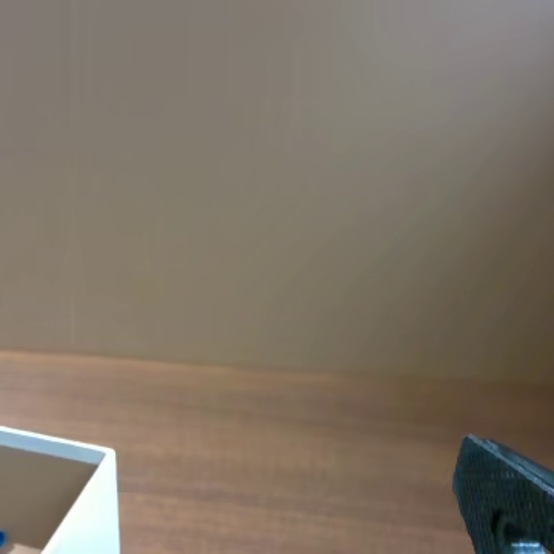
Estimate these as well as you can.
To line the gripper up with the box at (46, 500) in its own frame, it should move 12.7 centimetres left and 21.3 centimetres down.
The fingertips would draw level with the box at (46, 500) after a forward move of 17.5 centimetres.
